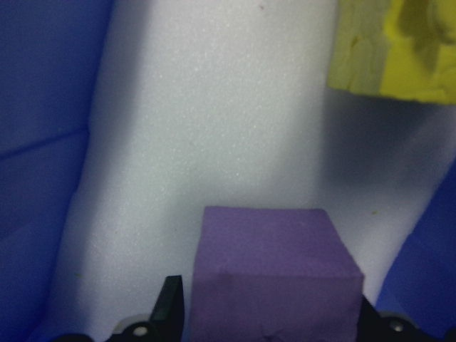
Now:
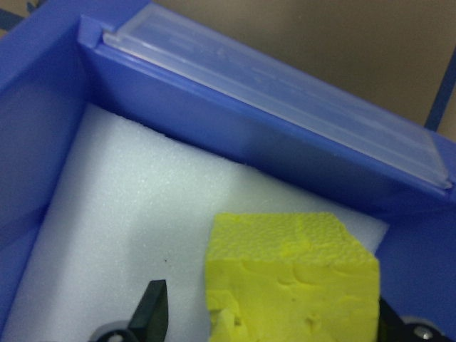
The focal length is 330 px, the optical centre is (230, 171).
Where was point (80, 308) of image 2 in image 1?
[169, 82]
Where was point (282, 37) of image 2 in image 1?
out of view
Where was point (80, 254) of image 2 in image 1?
[167, 14]
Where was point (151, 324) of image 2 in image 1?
on the gripper
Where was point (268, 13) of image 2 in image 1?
out of view
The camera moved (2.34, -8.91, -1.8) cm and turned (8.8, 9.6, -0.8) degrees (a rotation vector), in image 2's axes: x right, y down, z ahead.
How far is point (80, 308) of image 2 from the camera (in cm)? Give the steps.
Same point in image 1: (169, 82)
Lens distortion: small
Without the rotation = (169, 82) rotated by (-8.8, -9.6, 0.8) degrees = (113, 131)
Disparity in y = 131 - 308 = -177 px
Pixels from centre = 131 - 171 = -40 px
Depth = (focal length * move down - pixels from centre * move ahead) / disparity = (330 * (-8.91) - (-40) * (-1.8)) / (-177) = (-2940.3 - 72) / (-177) = -3012.3 / (-177) = 17.0 cm
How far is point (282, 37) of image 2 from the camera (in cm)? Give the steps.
Same point in image 1: out of view, so can't triangulate
Depth: about 20.0 cm
